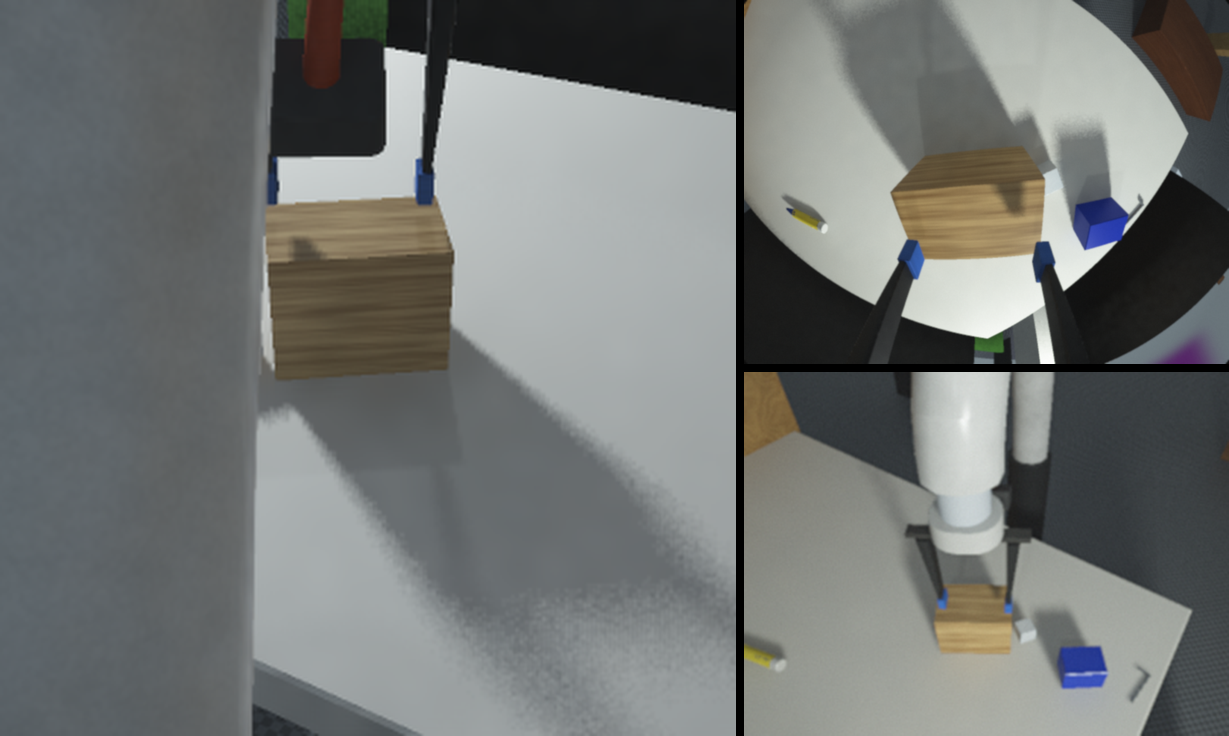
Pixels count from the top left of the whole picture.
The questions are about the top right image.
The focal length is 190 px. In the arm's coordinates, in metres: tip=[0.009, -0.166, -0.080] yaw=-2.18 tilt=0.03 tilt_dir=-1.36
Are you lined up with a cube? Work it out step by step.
Cube: pixel (1050, 176)
Where the gripper would land: (977, 240)
Offset right in the picture ~ 0.061 m
Offset up in the picture ~ 0.022 m
Picture right, in the arm's axes = (cos(yaw), sin(yaw)) = (cos(-2.18), sin(-2.18)) = (-0.572, -0.820)
Picture up, in the arm's axes = (-sin(yaw), cos(yaw)) = (0.820, -0.572)
Move = offset right * picture right + offset up * picture up = 0.061 * (-0.572, -0.820) + 0.022 * (0.820, -0.572) = (-0.017, -0.063) m
Target = tip + move = (0.009, -0.166) + (-0.017, -0.063) = (-0.008, -0.229) m
Length of the move = sqrt((-0.017)**2 + (-0.063)**2) = 0.065 m
Lined up (within 0.02 m)? 0.065 >= 0.02, so no
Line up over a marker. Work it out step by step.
Marker: pixel (808, 220)
Where the gripper would land: (977, 240)
Offset right in the picture ~ -0.277 m
Offset up in the picture ~ -0.049 m, ignoring height (the point only appears above the landing spot because of the viewpoint)
Picture right, in the arm's axes = (cos(yaw), sin(yaw)) = (cos(-2.18), sin(-2.18)) = (-0.572, -0.820)
Picture up, in the arm's axes = (-sin(yaw), cos(yaw)) = (0.820, -0.572)
Move = offset right * picture right + offset up * picture up = -0.277 * (-0.572, -0.820) + (-0.049) * (0.820, -0.572) = (0.118, 0.255) m
Target = tip + move = (0.009, -0.166) + (0.118, 0.255) = (0.127, 0.089) m
Length of the move = sqrt(0.118**2 + 0.255**2) = 0.281 m
Lined up before moving (within 0.02 m)? 0.281 >= 0.02, so no
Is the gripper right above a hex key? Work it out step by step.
Hex key: pixel (1137, 211)
Where the gripper would land: (977, 240)
Offset right in the picture ~ 0.209 m
Offset up in the picture ~ -0.038 m, ignoring height (the point only appears above the landing spot because of the viewpoint)
Picture right, in the arm's axes = (cos(yaw), sin(yaw)) = (cos(-2.18), sin(-2.18)) = (-0.572, -0.820)
Picture up, in the arm's axes = (-sin(yaw), cos(yaw)) = (0.820, -0.572)
Move = offset right * picture right + offset up * picture up = 0.209 * (-0.572, -0.820) + (-0.038) * (0.820, -0.572) = (-0.151, -0.150) m
Target = tip + move = (0.009, -0.166) + (-0.151, -0.150) = (-0.142, -0.316) m
Length of the move = sqrt((-0.151)**2 + (-0.150)**2) = 0.213 m
Lined up (within 0.02 m)? 0.213 >= 0.02, so no
